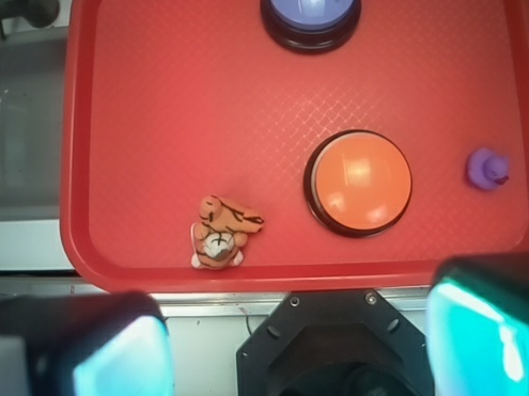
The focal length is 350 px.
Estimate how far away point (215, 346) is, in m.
0.297
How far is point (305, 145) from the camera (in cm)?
30.1
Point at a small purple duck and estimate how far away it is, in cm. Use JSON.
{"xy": [486, 168], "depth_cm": 29.0}
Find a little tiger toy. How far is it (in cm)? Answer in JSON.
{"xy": [223, 231], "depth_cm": 27.9}
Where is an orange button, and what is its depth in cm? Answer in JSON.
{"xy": [360, 181], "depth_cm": 26.5}
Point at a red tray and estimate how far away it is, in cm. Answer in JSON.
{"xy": [172, 85], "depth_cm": 30.3}
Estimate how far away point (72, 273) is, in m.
0.299
